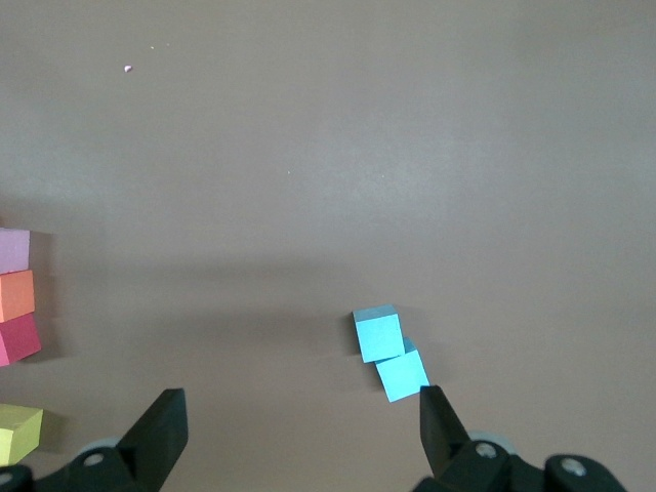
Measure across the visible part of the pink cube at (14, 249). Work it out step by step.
Actual size ≈ 6.1 cm
Endpoints: (14, 230), (14, 271)
Size in the image = 271 − 230 = 41 px
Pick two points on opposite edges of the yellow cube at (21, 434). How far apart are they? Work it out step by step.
Actual size ≈ 7.2 cm
Endpoints: (21, 406), (21, 458)
Size in the image = 458 − 406 = 52 px
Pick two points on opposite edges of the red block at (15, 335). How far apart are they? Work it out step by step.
Actual size ≈ 5.6 cm
Endpoints: (11, 320), (21, 358)
Size in the image = √((21 − 11)² + (358 − 320)²) = 39 px
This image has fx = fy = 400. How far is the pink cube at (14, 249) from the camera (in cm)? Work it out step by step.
Distance = focal length × actual size ÷ size in the image = 400 × 6.1 ÷ 41 = 59.5 cm
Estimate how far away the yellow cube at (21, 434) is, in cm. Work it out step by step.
Distance = focal length × actual size ÷ size in the image = 400 × 7.2 ÷ 52 = 55.4 cm
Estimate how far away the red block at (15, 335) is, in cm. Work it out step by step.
Distance = focal length × actual size ÷ size in the image = 400 × 5.6 ÷ 39 = 57.4 cm
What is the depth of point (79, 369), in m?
0.599
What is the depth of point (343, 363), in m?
0.602
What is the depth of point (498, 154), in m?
0.577
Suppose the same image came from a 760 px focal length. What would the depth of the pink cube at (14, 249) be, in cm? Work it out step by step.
Distance = focal length × actual size ÷ size in the image = 760 × 6.1 ÷ 41 = 113.1 cm
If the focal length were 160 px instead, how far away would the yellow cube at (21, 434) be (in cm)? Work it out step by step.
Distance = focal length × actual size ÷ size in the image = 160 × 7.2 ÷ 52 = 22.2 cm
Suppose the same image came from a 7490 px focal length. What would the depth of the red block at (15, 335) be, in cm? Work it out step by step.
Distance = focal length × actual size ÷ size in the image = 7490 × 5.6 ÷ 39 = 1075.5 cm
